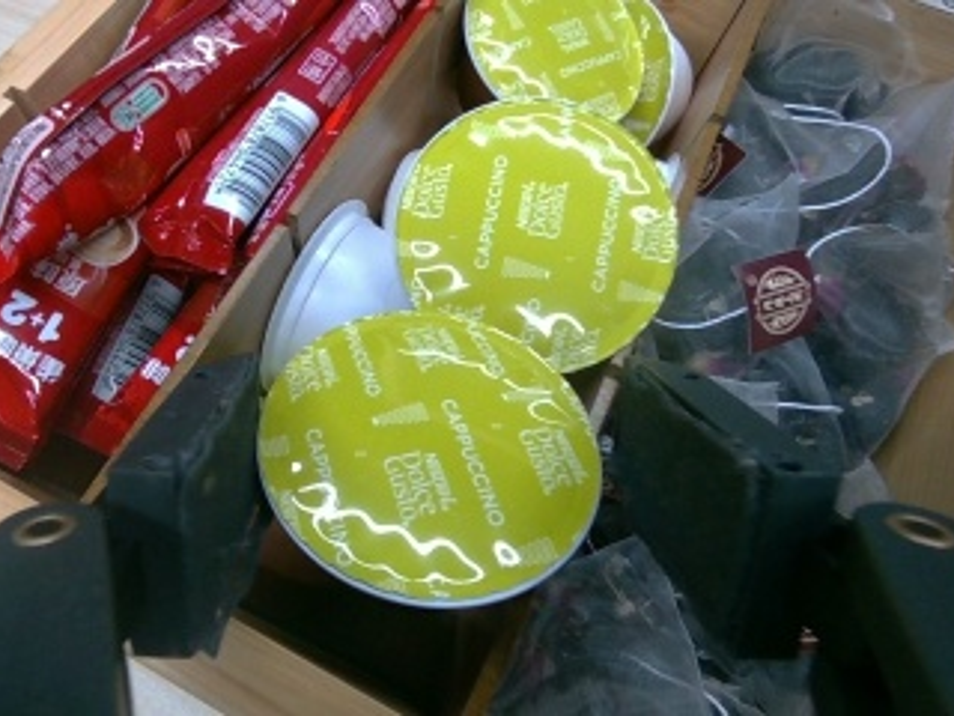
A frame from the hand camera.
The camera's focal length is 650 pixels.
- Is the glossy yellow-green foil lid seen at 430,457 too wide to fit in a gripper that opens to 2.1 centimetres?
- yes
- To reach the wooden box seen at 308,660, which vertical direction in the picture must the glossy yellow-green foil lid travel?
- down
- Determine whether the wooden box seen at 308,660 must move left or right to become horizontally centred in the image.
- right
